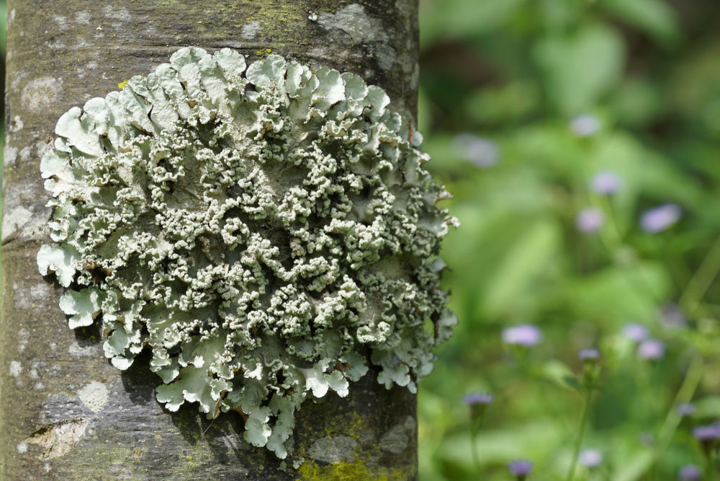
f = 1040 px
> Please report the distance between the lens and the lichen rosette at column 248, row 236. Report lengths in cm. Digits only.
25.5
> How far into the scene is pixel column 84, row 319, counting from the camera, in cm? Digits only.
25.5
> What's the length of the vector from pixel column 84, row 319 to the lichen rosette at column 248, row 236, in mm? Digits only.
45
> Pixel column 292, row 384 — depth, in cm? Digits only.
25.5
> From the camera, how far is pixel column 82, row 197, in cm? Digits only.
25.4
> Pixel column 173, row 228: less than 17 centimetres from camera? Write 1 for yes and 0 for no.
0
